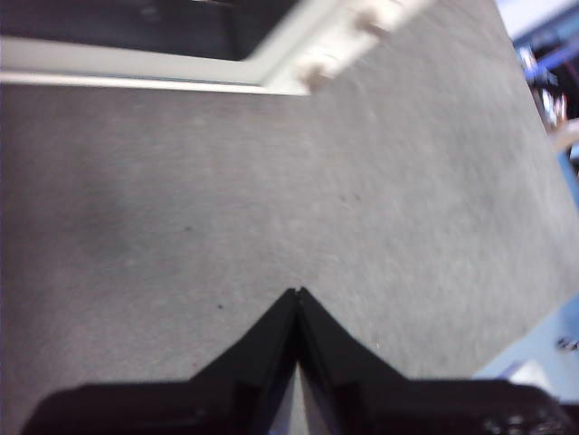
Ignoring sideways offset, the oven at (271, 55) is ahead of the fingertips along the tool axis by 27.3 cm.
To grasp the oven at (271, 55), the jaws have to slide left.
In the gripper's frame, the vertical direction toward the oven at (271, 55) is up.
